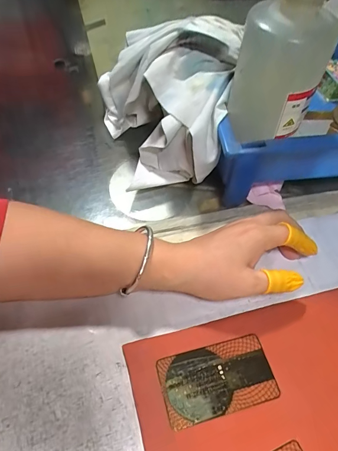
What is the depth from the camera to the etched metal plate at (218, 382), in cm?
25.3
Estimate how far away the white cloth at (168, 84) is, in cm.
35.6
